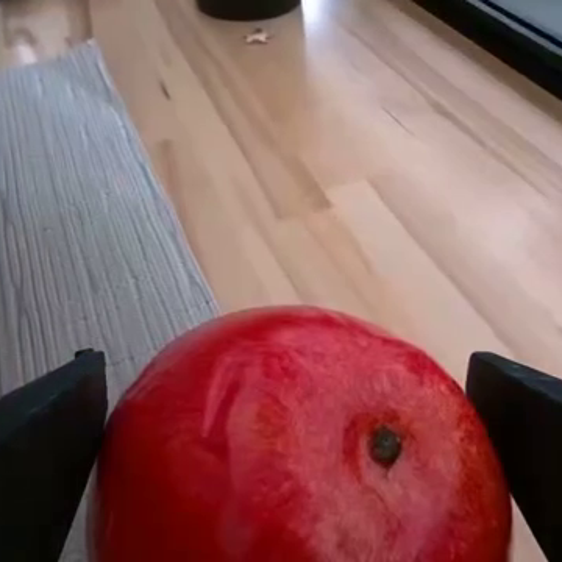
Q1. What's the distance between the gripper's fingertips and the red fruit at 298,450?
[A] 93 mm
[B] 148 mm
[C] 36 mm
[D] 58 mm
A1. C

